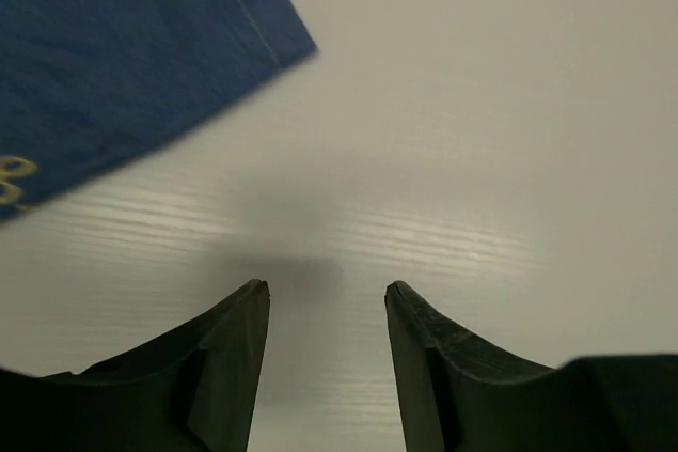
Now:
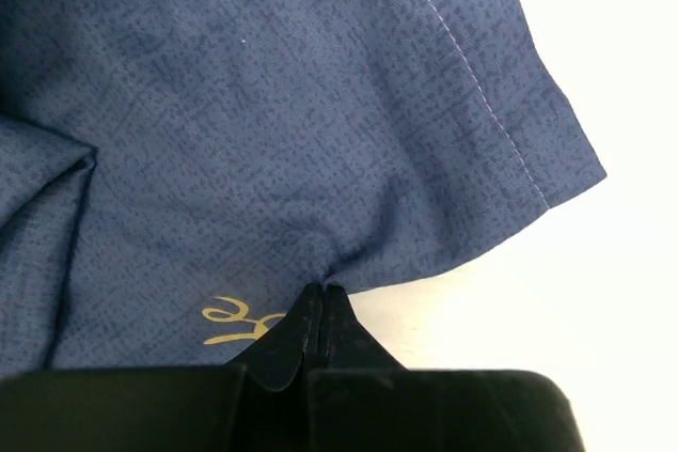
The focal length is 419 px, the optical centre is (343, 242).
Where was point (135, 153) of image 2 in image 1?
out of view
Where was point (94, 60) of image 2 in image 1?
out of view
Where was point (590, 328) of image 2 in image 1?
[309, 141]
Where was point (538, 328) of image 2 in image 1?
[266, 138]
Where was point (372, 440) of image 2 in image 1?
on the gripper
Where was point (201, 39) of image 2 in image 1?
out of view
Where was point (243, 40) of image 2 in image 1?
out of view
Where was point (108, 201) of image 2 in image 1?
out of view
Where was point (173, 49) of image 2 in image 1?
out of view
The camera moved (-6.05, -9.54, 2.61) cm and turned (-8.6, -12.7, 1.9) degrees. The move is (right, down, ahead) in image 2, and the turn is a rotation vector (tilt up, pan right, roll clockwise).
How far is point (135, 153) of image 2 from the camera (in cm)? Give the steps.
In image 1: out of view, so can't triangulate
Depth ≈ 13.7 cm
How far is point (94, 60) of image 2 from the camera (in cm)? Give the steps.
In image 1: out of view, so can't triangulate
Depth ≈ 13.1 cm
